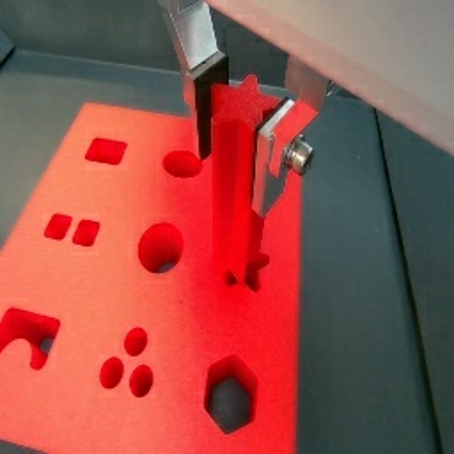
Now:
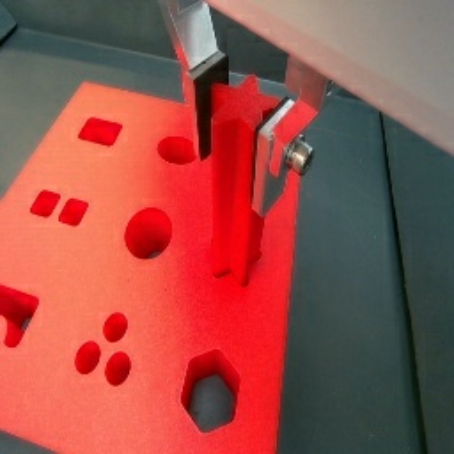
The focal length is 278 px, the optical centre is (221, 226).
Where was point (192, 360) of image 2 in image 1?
[211, 367]
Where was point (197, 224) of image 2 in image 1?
[207, 234]
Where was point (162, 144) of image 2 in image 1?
[167, 159]
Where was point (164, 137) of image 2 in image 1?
[168, 152]
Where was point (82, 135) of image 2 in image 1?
[88, 156]
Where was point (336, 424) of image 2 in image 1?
[348, 414]
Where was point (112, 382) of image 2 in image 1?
[137, 394]
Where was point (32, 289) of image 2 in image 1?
[53, 312]
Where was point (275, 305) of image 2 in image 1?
[287, 307]
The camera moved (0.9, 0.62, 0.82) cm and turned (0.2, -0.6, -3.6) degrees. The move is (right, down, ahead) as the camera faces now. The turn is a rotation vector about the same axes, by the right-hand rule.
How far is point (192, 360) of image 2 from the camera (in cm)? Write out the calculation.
In image 1: (211, 367)
Lens distortion: small, but non-square pixels can throw off triangulation
Estimated depth ≈ 17.5 cm
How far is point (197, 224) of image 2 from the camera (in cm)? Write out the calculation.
In image 1: (207, 234)
Lens distortion: small
Without the rotation = (207, 234) rotated by (-0.2, 0.6, 3.6) degrees = (209, 234)
Disparity in x = 209 - 197 = 12 px
Pixels from centre = 209 - 221 = -12 px
Depth = (focal length · move right - pixels from centre · move ahead) / disparity = (278 · 0.9 - (-12) · 0.82) / 12 = (250.2 - (-9.84)) / 12 = 260.04 / 12 = 21.7 cm
